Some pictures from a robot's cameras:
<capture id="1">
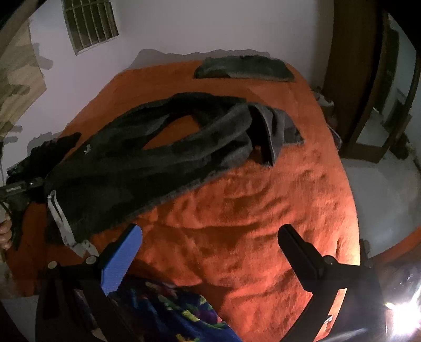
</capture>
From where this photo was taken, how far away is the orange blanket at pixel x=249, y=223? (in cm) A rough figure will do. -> around 32 cm
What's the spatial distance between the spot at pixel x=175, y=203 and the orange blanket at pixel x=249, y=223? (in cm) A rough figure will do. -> around 17 cm
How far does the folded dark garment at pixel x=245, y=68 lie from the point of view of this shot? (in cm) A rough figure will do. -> around 77 cm
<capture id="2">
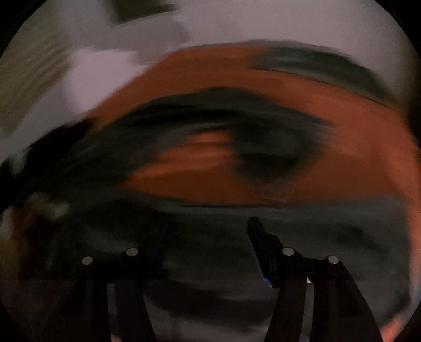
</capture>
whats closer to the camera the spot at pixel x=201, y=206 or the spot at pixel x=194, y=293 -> the spot at pixel x=194, y=293
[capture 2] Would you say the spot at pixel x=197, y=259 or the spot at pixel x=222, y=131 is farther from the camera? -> the spot at pixel x=222, y=131
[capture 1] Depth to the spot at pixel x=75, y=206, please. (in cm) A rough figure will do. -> around 37 cm
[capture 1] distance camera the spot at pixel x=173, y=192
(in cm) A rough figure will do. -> around 38 cm
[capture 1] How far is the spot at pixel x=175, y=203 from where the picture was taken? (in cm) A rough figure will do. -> around 37 cm
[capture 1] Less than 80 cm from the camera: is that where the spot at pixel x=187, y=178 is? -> yes
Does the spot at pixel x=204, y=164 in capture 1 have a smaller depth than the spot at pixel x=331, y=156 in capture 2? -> no
